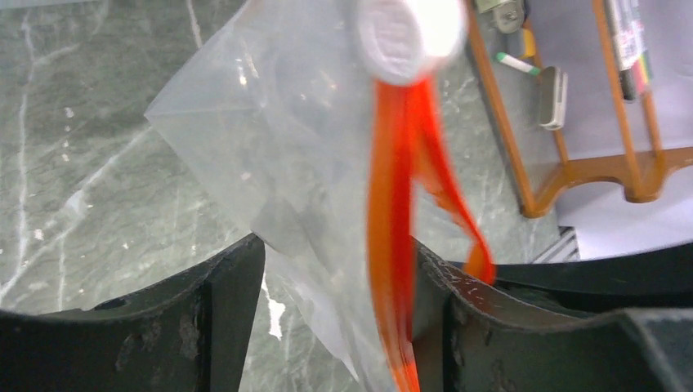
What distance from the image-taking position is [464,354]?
0.221 feet

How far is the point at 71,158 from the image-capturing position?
0.235m

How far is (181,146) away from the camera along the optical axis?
0.910 ft

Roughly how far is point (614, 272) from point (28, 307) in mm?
315

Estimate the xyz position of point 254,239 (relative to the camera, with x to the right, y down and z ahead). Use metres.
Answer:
(-0.034, 0.016, 0.132)

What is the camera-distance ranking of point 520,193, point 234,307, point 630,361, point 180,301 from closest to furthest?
point 630,361, point 180,301, point 234,307, point 520,193

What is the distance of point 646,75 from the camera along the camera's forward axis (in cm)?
48.0

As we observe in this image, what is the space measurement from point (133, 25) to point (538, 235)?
0.660 m

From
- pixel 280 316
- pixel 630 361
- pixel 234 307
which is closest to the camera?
pixel 630 361

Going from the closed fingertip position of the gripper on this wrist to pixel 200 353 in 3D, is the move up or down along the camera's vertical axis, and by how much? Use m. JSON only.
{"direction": "down", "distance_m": 0.020}

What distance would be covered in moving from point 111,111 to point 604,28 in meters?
0.534

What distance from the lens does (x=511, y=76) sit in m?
0.565

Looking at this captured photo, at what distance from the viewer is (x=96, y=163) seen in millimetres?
244

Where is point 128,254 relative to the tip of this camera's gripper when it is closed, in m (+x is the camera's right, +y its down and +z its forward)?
(-0.151, 0.023, 0.104)

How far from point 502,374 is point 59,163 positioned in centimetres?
28.2

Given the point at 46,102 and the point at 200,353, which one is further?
the point at 46,102

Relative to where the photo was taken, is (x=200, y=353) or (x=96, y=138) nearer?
(x=200, y=353)

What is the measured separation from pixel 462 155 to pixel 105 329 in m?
0.500

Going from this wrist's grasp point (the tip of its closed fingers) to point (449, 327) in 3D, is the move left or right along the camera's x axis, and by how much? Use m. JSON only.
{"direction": "right", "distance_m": 0.029}

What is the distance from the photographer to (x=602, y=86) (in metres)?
0.613

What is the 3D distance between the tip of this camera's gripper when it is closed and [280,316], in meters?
0.203

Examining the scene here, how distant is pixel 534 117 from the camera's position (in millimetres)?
606

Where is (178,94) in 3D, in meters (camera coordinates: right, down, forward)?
(-0.132, -0.082, 0.277)

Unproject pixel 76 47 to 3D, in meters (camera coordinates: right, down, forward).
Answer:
(-0.185, -0.103, 0.239)

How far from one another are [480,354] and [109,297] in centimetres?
26.8

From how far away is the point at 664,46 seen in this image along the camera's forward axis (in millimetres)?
540

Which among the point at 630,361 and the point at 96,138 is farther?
the point at 96,138
